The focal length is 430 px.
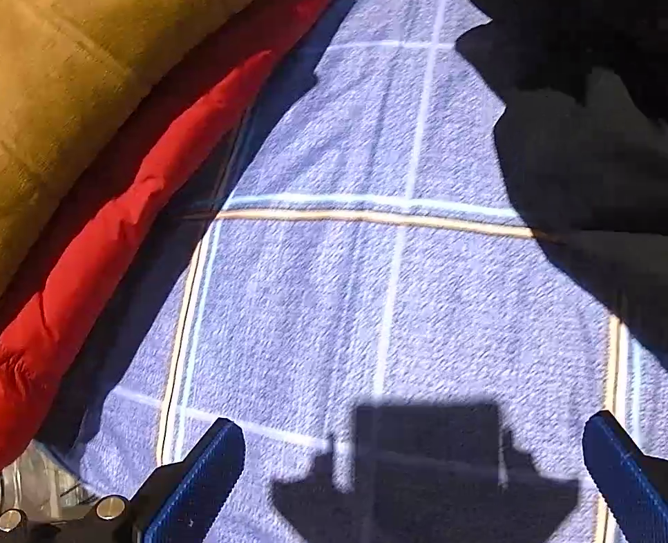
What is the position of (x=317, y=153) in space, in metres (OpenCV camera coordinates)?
(-0.015, -0.095, 0.333)

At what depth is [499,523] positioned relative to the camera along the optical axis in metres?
0.22

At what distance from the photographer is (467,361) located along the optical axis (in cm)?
25.2

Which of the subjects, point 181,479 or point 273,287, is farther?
point 273,287

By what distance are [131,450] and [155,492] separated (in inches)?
11.47

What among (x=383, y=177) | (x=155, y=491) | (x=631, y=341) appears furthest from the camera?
(x=383, y=177)

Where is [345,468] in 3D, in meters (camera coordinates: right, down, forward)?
(0.004, 0.129, 0.257)

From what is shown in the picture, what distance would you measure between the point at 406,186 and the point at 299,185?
85 mm

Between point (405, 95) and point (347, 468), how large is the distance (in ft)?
0.94

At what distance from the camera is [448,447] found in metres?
0.24

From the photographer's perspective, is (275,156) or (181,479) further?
(275,156)

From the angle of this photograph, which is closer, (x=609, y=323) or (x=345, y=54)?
(x=609, y=323)

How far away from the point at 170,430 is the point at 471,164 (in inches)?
12.22

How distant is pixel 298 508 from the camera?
0.26 metres

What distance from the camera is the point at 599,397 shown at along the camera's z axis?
21.7 cm

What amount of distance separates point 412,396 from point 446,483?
0.06 metres

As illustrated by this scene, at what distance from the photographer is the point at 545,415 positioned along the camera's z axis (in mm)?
227

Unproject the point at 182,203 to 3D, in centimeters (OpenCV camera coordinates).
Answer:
(-14.1, -6.2, 36.7)

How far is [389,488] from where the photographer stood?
0.24 m

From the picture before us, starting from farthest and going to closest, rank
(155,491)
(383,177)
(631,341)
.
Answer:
(383,177) → (631,341) → (155,491)

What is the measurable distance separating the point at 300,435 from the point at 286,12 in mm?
317

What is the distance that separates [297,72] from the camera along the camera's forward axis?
367 mm

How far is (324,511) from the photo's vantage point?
0.25m
